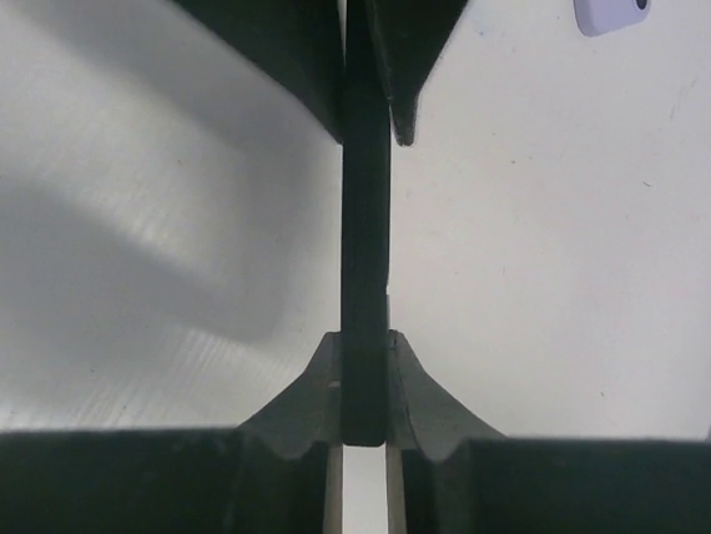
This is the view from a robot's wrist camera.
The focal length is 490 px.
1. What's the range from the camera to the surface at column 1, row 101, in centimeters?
17.2 cm
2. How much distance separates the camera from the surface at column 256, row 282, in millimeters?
225 mm
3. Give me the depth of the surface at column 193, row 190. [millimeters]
208 mm
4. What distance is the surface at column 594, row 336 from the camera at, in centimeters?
37.4 cm
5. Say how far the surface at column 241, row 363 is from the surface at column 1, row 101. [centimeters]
13.3 cm
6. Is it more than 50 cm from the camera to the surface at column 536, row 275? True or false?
false
